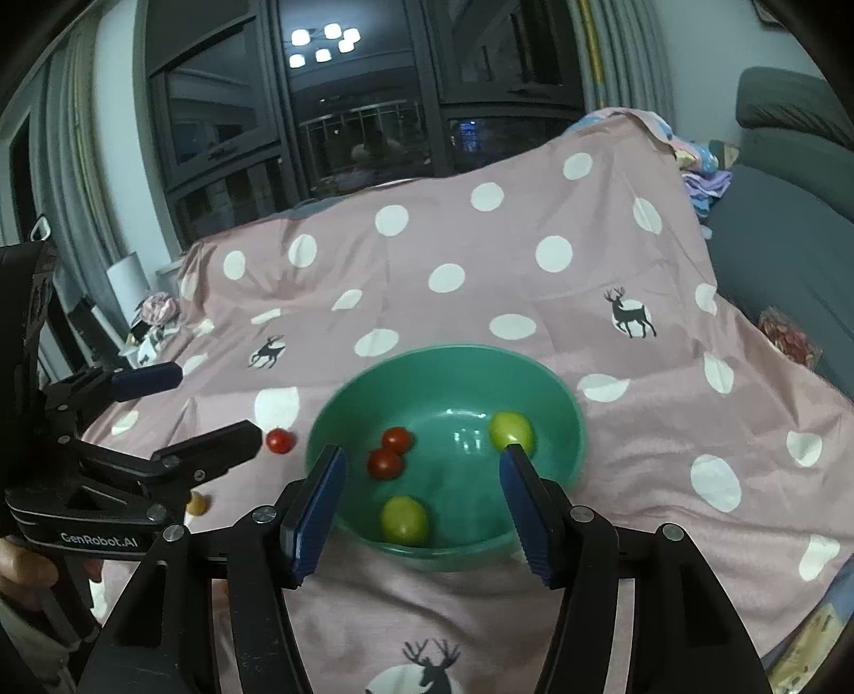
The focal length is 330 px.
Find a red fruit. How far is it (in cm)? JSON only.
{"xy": [384, 463], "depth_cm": 28.0}
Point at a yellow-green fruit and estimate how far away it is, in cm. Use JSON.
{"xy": [508, 427], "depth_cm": 27.7}
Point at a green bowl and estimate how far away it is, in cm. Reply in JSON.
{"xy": [443, 394], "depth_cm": 33.2}
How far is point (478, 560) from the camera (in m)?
0.167
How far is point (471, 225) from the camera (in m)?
0.598
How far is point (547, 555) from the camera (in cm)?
6.5
